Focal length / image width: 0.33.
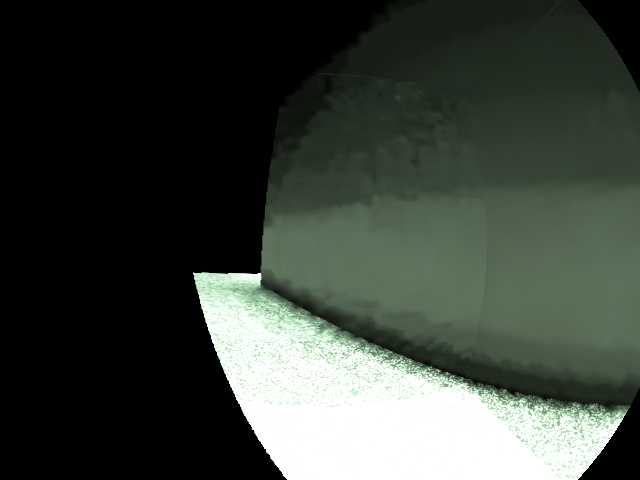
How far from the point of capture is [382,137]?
0.905 m

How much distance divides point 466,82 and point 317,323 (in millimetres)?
1368

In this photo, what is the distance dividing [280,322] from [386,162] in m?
0.970

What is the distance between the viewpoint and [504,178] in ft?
1.561

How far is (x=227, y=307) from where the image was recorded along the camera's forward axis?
1.204 m

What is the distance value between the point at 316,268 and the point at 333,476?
3.568 feet

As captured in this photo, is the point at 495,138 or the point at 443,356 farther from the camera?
the point at 443,356

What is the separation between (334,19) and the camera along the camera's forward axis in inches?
51.45

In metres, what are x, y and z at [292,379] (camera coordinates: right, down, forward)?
(-0.088, 0.446, 0.574)

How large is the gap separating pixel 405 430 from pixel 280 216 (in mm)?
1630

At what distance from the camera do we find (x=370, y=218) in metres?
0.953

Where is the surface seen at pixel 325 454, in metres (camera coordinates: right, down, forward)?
(0.011, 0.447, 0.280)

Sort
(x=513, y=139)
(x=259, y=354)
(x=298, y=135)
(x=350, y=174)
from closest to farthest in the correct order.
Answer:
(x=513, y=139) < (x=259, y=354) < (x=350, y=174) < (x=298, y=135)

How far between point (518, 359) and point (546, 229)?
15.90 inches

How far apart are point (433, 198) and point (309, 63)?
1910 millimetres

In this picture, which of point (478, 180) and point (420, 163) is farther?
point (420, 163)

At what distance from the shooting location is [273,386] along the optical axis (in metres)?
0.524

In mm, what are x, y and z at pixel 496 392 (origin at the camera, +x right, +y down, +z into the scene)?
(563, 486, 379)

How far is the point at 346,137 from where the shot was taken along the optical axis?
1.117 m

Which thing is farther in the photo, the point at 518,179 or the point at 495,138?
the point at 495,138

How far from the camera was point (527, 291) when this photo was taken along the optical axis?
1.314ft

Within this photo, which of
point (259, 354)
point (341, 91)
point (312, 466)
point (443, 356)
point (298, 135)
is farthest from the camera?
point (298, 135)

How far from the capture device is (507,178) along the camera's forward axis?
0.467m
